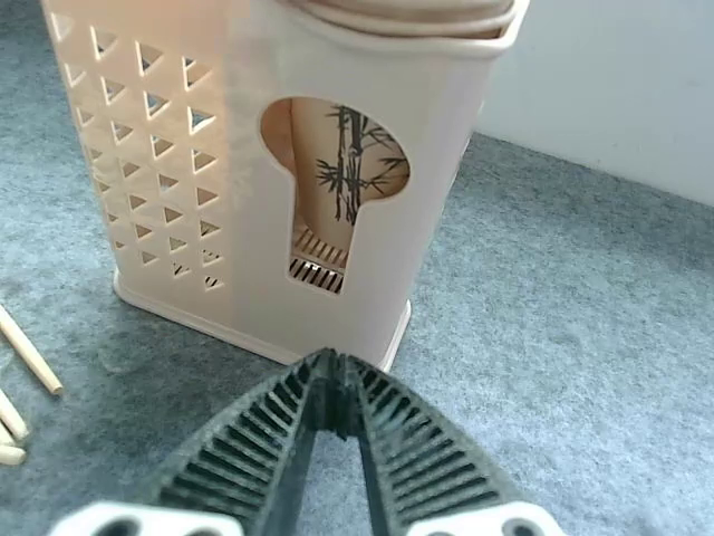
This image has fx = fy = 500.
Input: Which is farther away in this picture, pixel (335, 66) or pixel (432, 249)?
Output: pixel (432, 249)
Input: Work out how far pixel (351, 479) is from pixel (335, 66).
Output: ~0.153 meters
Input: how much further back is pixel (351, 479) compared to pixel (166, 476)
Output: ~0.122 meters
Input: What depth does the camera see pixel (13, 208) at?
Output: ~0.271 meters
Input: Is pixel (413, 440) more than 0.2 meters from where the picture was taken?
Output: no
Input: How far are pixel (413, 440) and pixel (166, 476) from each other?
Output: ~0.042 meters
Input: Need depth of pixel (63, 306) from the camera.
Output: ~0.233 meters
